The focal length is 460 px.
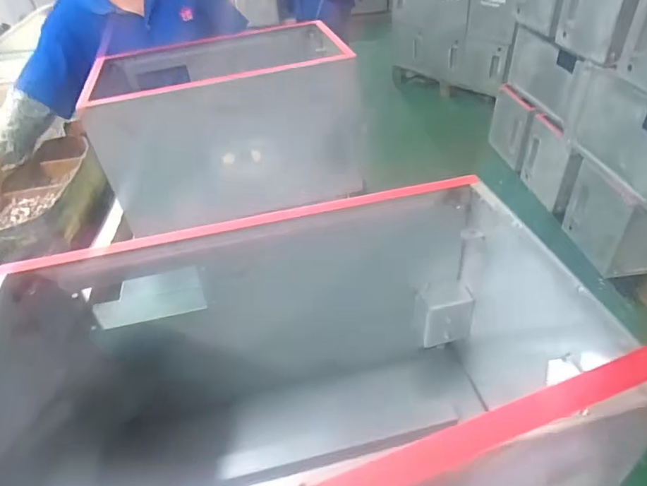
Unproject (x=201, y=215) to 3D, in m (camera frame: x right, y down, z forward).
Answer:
(-0.263, -0.058, 0.995)

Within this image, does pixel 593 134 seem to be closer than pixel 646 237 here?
No

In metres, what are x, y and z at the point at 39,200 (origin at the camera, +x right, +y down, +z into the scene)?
(-0.613, -0.092, 0.999)

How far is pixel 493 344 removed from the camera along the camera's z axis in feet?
2.013

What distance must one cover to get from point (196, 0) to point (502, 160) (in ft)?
5.402

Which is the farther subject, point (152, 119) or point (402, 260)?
point (152, 119)

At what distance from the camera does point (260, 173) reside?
0.997 metres

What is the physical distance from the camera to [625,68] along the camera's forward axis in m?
1.398

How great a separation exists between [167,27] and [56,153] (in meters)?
0.454

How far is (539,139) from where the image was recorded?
6.411 ft

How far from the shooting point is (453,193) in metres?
0.554

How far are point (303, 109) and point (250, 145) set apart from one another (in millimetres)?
135

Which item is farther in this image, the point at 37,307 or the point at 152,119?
the point at 152,119

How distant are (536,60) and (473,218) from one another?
1.736 metres

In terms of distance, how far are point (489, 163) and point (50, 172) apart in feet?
6.363

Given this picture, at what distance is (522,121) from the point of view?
6.783 feet

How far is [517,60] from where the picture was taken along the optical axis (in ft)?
6.902

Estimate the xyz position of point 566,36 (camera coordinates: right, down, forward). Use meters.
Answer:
(0.872, -0.739, 1.654)

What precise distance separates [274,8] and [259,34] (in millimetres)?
1432

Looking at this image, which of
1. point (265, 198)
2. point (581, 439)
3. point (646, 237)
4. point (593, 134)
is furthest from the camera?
point (593, 134)

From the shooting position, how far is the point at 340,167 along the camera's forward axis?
1031mm

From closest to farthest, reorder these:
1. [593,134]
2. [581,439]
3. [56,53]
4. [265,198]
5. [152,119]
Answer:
[581,439]
[152,119]
[265,198]
[56,53]
[593,134]

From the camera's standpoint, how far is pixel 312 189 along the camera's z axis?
1.022m
